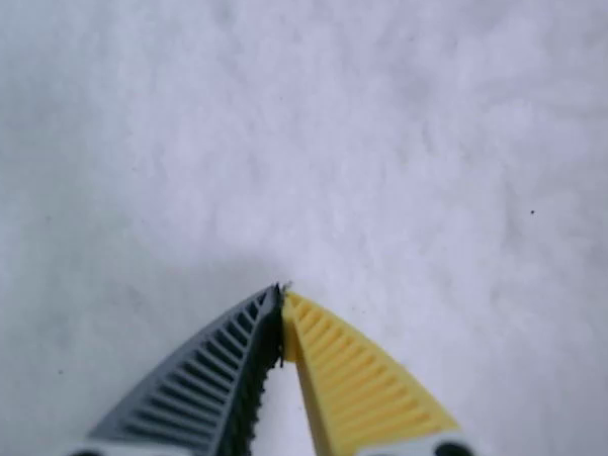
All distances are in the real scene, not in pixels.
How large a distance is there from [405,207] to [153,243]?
0.266ft

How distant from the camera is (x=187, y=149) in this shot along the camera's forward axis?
0.151 meters

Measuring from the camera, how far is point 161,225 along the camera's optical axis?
148 mm

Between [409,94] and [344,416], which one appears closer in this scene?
[344,416]

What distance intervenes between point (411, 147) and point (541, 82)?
4.7 cm

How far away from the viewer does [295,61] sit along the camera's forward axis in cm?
15.3

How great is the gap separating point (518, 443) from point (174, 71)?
159 millimetres

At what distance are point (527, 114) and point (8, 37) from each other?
178 mm

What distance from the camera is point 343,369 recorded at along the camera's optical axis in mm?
100

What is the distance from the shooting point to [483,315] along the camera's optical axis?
0.455 ft

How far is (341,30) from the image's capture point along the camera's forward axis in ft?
0.504

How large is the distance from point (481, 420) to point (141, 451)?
10.0 centimetres

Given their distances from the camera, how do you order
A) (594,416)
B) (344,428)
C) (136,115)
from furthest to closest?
(136,115) > (594,416) > (344,428)

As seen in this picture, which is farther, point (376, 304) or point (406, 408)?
point (376, 304)

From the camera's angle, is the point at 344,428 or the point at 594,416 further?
the point at 594,416

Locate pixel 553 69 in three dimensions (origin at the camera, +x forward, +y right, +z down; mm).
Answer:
(148, 81, -52)

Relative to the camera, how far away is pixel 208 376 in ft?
0.309

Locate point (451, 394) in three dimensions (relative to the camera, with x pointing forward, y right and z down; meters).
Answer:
(0.136, 0.044, 0.050)

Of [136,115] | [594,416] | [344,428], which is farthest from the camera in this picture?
[136,115]

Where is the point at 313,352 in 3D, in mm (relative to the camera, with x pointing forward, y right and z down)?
(106, 2, 29)

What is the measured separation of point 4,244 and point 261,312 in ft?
0.306

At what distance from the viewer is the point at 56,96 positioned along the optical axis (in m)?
0.156

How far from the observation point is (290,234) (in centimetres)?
14.5
